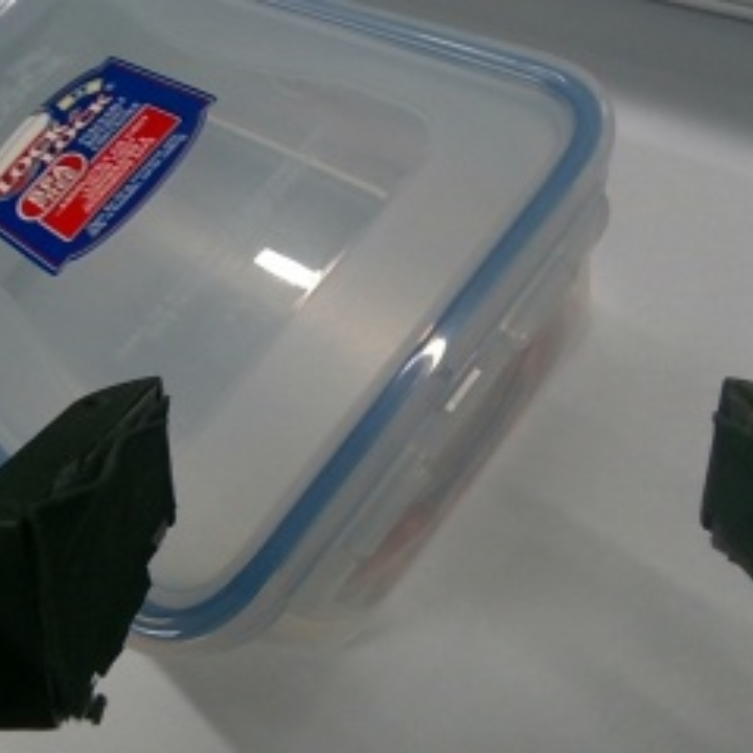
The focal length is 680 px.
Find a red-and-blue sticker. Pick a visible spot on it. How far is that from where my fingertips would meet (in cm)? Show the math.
Where the fingertips would meet: pixel (432, 415), depth ≈ 11.2 cm
Red-and-blue sticker: pixel (95, 149), depth ≈ 15.5 cm
Ahead = object depth - fingertip depth = 15.5 - 11.2 = 4.3 cm
Right of the fingertips ≈ -7.3 cm
Down from the fingertips ≈ -5.8 cm
Total distance = √(ahead² + right² + down²) = √(4.3² + (-7.3)² + (-5.8)²) = 10.3 cm
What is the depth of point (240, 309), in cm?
12.5
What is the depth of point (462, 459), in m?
0.16
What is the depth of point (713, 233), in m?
0.17
